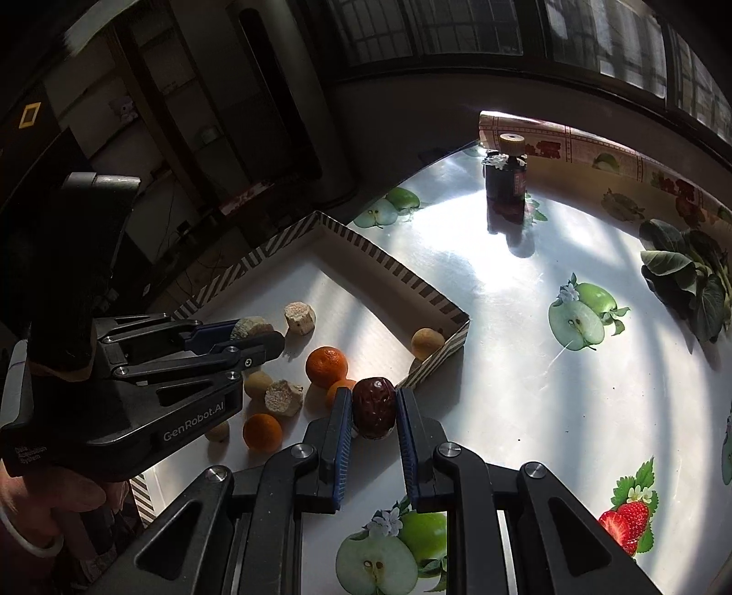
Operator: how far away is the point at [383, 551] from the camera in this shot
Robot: ~14.6 centimeters
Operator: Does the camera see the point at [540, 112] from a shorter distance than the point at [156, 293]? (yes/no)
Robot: yes
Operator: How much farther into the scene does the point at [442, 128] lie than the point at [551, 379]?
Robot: ~101.5 centimeters
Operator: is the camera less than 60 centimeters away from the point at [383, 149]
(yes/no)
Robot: no
